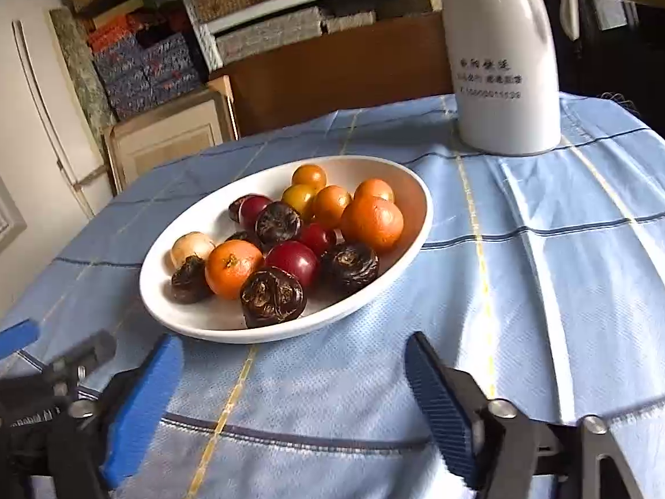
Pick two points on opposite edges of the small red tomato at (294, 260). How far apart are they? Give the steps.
Real span ≈ 3.5 cm
Endpoints: (273, 247), (316, 274)
Span in pixels = √((316 - 273)² + (274 - 247)²) = 51 px
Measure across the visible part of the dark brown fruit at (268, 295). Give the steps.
Real span ≈ 4.0 cm
Endpoints: (241, 303), (302, 287)
Span in pixels = √((302 - 241)² + (303 - 287)²) = 63 px
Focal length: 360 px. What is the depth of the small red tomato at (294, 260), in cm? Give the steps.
Distance from the camera = focal length × real span / span in pixels = 360 × 3.5 / 51 = 24.7 cm
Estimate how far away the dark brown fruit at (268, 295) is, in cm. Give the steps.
Distance from the camera = focal length × real span / span in pixels = 360 × 4.0 / 63 = 22.9 cm
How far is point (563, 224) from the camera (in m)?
0.23
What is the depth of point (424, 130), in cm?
47.2
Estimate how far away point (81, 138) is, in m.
1.33
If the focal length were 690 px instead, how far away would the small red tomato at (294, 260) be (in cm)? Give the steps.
Distance from the camera = focal length × real span / span in pixels = 690 × 3.5 / 51 = 47.4 cm
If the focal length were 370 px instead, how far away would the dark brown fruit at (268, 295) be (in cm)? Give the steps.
Distance from the camera = focal length × real span / span in pixels = 370 × 4.0 / 63 = 23.5 cm
